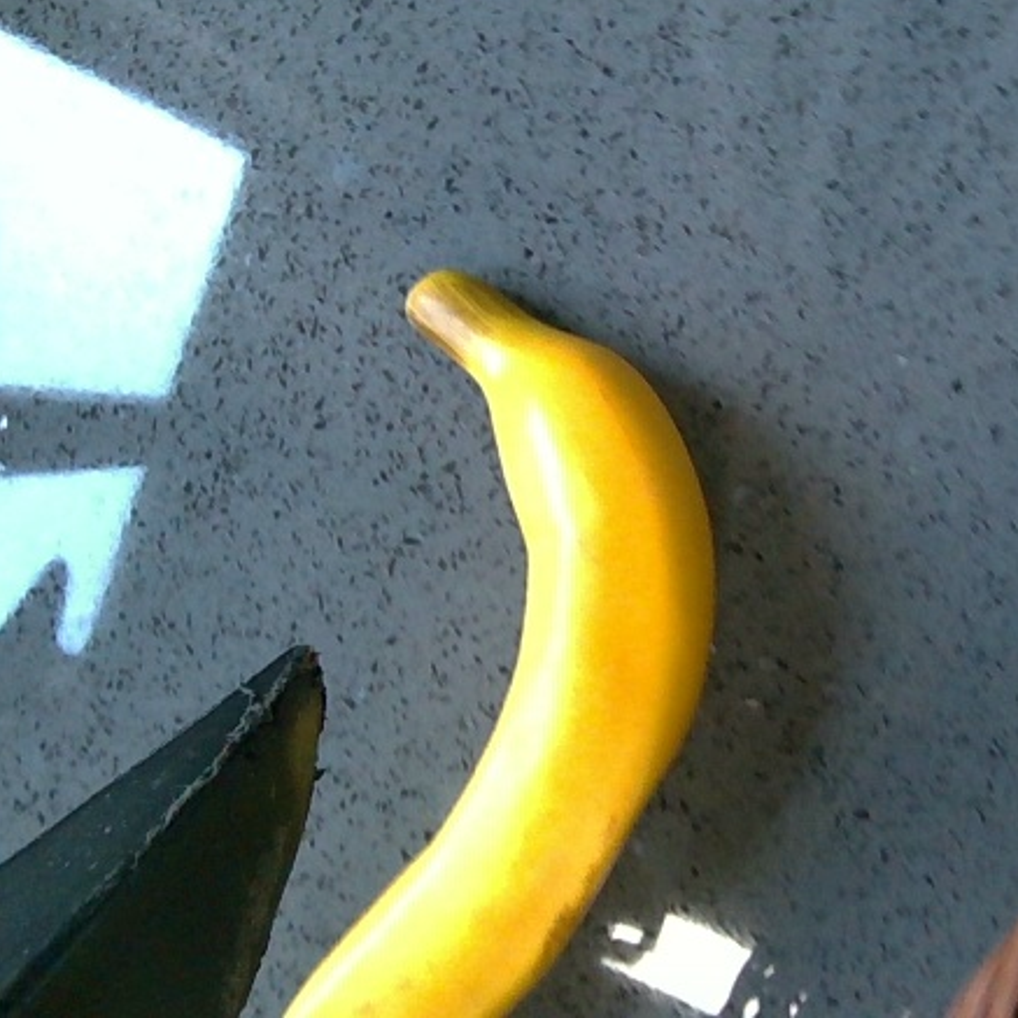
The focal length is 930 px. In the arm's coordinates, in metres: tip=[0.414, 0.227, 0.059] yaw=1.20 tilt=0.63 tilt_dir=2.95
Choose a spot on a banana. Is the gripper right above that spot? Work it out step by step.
Banana: at (474, 923)
Going straight down, the gripper lands at: (724, 626)
Offset right in the image ≈ -0.046 m
Offset up in the image ≈ -0.055 m
Image right, in the arm's axes = (cos(yaw), sin(yaw)) = (cos(1.20), sin(1.20)) = (0.362, 0.932)
Image up, in the arm's axes = (-sin(yaw), cos(yaw)) = (-0.932, 0.362)
Move = offset right * image right + offset up * image up = -0.046 * (0.362, 0.932) + (-0.055) * (-0.932, 0.362) = (0.035, -0.063) m
Target = tip + move = (0.414, 0.227) + (0.035, -0.063) = (0.449, 0.164) m
Length of the move = sqrt(0.035^2 + (-0.063)^2) = 0.072 m
Lined up (within 0.02 m)? 0.072 >= 0.02, so no
